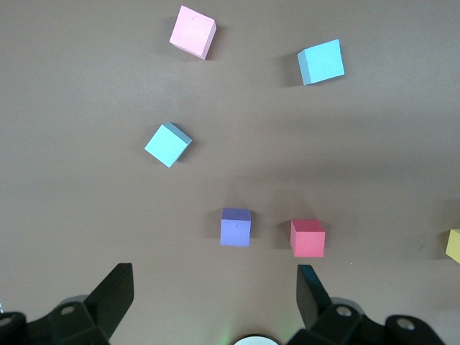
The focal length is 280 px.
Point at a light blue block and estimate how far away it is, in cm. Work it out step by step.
Position in the image: (169, 141)
Opposite edges: (155, 133), (180, 153)
Apparent span = sqrt((180 - 155)^2 + (153 - 133)^2) = 32 px
Physical span: about 6.0 cm
Distance from the camera = focal length * physical span / apparent span = 280 * 6.0 / 32 = 52.5 cm
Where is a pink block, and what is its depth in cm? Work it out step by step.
Position in the image: (194, 31)
Opposite edges: (185, 50), (200, 14)
Apparent span = sqrt((200 - 185)^2 + (50 - 14)^2) = 39 px
Physical span: about 6.3 cm
Distance from the camera = focal length * physical span / apparent span = 280 * 6.3 / 39 = 45.2 cm
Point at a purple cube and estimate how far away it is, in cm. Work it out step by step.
Position in the image: (235, 223)
Opposite edges: (234, 245), (236, 208)
Apparent span = sqrt((236 - 234)^2 + (245 - 208)^2) = 37 px
Physical span: about 7.9 cm
Distance from the camera = focal length * physical span / apparent span = 280 * 7.9 / 37 = 59.8 cm
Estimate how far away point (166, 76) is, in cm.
55.5
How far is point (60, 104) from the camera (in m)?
0.57
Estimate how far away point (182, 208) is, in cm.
62.9
